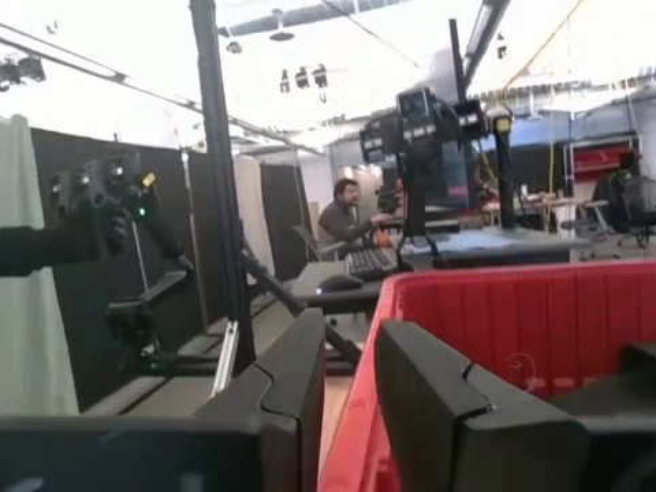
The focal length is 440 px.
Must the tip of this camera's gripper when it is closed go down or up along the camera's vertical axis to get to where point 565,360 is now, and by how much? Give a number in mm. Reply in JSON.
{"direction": "down", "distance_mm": 117}

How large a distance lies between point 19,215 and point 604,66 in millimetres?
5785

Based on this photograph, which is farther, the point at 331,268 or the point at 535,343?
the point at 331,268

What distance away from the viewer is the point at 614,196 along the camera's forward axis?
5.383 metres

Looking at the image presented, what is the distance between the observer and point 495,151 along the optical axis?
1.615 meters

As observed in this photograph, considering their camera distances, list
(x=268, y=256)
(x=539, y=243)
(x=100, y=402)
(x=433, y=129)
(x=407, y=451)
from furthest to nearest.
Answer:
1. (x=268, y=256)
2. (x=100, y=402)
3. (x=539, y=243)
4. (x=433, y=129)
5. (x=407, y=451)

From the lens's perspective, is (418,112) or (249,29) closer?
(418,112)

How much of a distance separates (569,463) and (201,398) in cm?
302.7

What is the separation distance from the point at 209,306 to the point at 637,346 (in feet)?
13.142

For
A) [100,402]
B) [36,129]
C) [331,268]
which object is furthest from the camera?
[100,402]

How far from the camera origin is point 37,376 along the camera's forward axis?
88.45 inches

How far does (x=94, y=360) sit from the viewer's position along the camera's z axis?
272.0cm

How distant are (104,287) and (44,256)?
2.291 m

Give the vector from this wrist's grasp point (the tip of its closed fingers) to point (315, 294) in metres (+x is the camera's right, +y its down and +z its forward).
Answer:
(-0.041, 0.108, 1.058)

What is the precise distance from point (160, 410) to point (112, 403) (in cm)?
33.8

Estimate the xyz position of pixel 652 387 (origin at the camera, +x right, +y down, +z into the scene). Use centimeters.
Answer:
(32.3, 14.1, 45.4)

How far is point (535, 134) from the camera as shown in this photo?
17.910ft

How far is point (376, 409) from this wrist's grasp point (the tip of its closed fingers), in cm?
13.5

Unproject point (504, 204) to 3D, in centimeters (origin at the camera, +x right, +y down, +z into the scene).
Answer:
(62.8, -14.8, 161.1)

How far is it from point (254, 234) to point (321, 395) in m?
5.014

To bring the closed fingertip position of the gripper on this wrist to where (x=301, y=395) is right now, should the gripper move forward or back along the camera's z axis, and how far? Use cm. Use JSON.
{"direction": "back", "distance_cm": 4.6}

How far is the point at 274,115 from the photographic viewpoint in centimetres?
509.8

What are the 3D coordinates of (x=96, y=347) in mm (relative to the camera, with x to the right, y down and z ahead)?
(-1473, 647, 2740)

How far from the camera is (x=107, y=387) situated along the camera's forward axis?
2.810m

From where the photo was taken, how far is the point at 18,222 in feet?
7.224

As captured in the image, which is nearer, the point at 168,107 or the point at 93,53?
the point at 93,53

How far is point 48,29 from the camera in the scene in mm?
2655
